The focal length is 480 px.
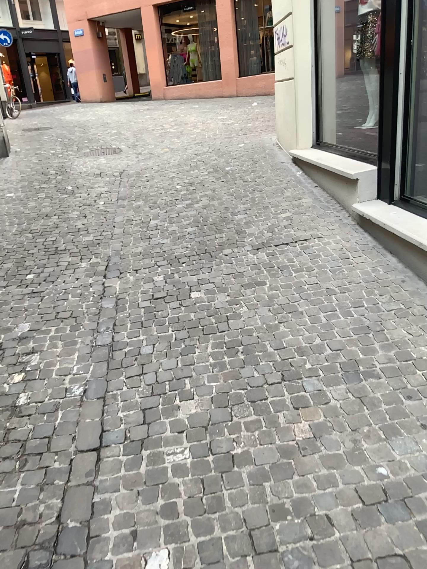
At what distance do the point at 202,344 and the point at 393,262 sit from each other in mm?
1711

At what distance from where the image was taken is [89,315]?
3.46 m

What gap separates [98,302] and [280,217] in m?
2.07

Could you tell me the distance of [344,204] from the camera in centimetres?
468

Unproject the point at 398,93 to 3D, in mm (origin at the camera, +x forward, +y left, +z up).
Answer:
(3844, -1500, 1496)

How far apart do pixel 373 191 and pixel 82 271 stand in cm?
269

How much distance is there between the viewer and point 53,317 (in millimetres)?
3453

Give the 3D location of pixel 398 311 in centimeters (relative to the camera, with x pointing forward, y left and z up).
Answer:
(306, -120, -21)

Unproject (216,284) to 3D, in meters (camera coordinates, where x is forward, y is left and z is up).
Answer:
(3.66, -0.02, -0.05)

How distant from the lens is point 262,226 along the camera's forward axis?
461 centimetres

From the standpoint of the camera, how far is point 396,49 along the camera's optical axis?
386cm

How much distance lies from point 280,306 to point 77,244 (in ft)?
7.95

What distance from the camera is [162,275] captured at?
3922mm

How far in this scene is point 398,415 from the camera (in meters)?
2.28

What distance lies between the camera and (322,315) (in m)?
3.09

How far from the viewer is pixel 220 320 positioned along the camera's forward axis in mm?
3193
